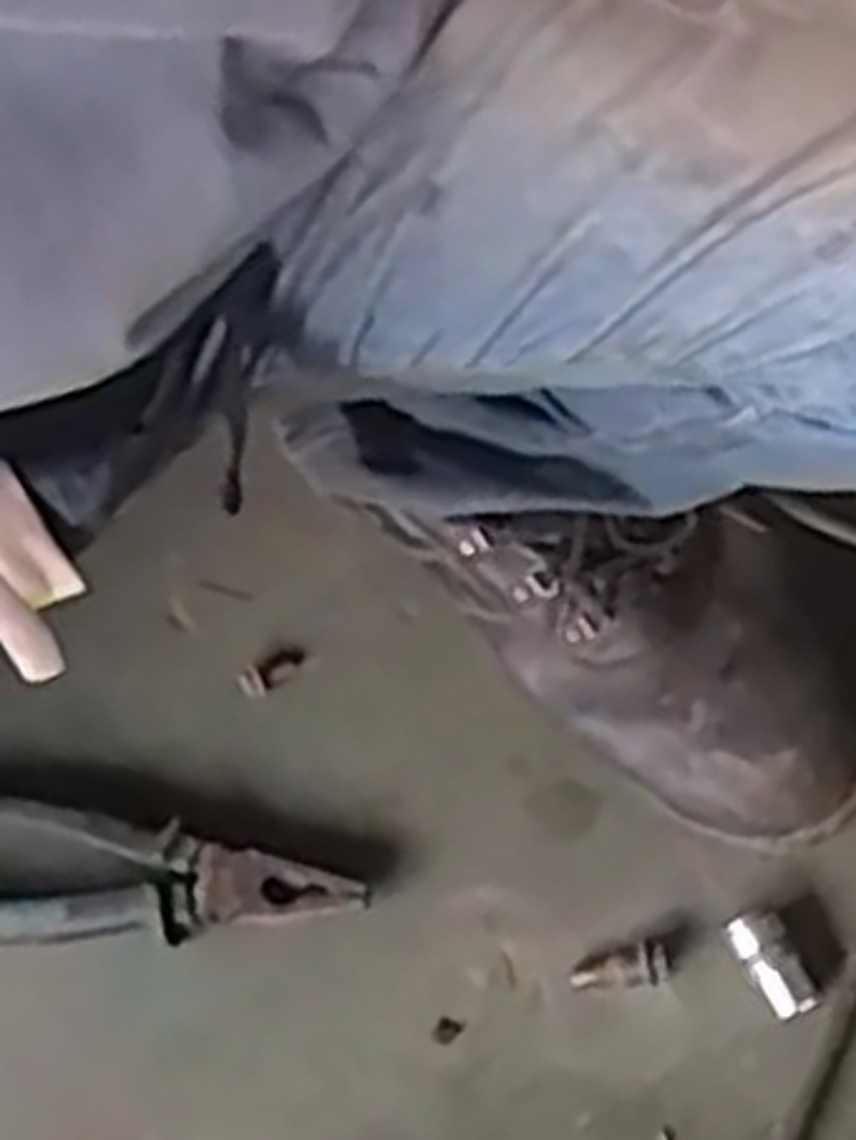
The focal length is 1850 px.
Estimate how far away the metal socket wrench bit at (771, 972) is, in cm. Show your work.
Edge pixels: (743, 912), (802, 1013)
Actual size ≈ 4.3 cm
Size in the image = √((802 − 743)² + (1013 − 912)²) = 117 px
Distance = focal length × actual size / size in the image = 1850 × 4.3 / 117 = 68.0 cm
